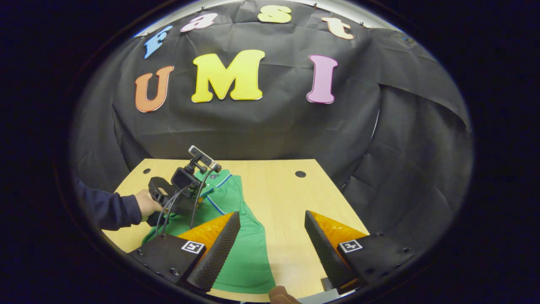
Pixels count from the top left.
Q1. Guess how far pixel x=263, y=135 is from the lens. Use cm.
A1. about 67.4 centimeters

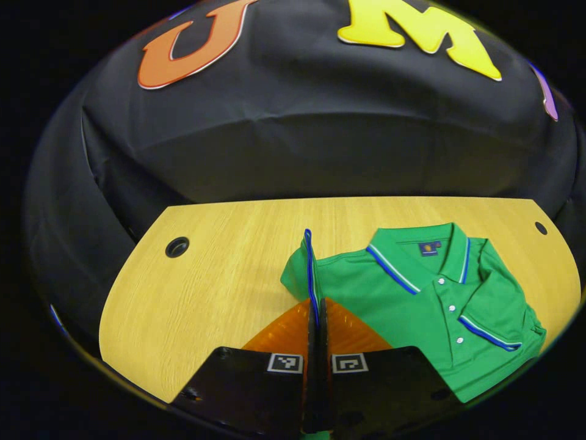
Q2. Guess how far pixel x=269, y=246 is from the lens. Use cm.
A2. about 28.9 centimeters

